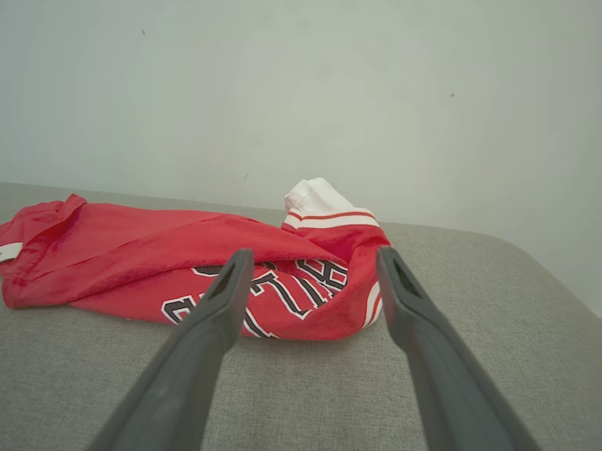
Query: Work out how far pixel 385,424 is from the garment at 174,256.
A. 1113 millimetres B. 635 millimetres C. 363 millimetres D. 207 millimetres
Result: D
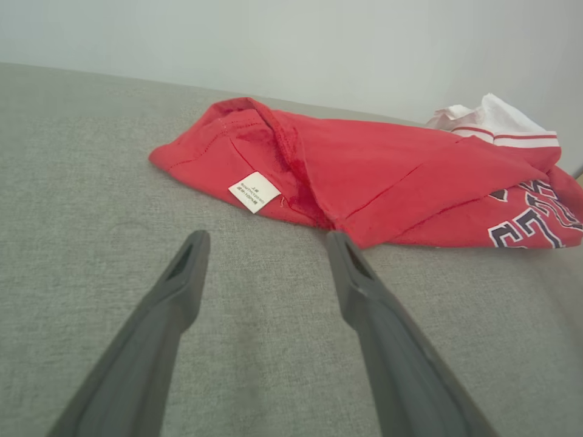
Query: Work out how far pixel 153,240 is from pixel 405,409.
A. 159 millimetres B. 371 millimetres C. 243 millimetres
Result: A
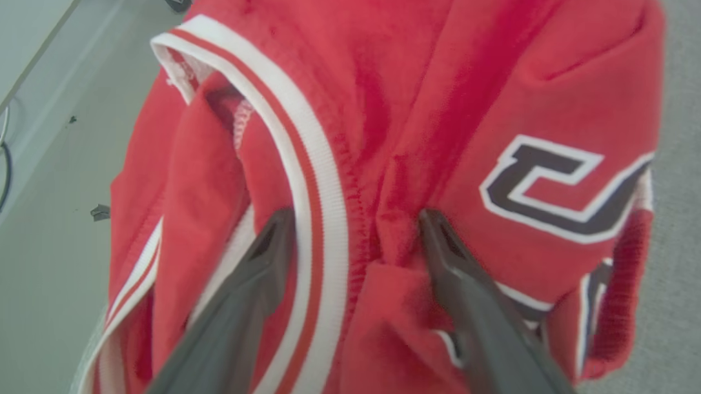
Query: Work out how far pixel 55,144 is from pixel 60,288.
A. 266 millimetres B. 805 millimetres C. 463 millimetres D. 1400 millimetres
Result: A
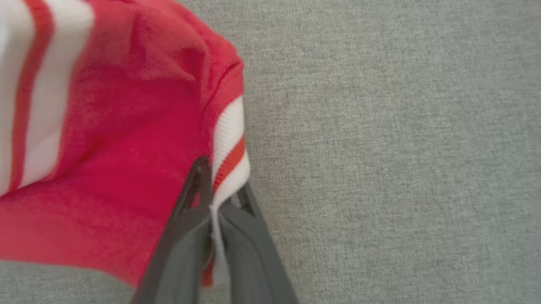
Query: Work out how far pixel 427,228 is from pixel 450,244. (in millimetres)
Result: 11 millimetres
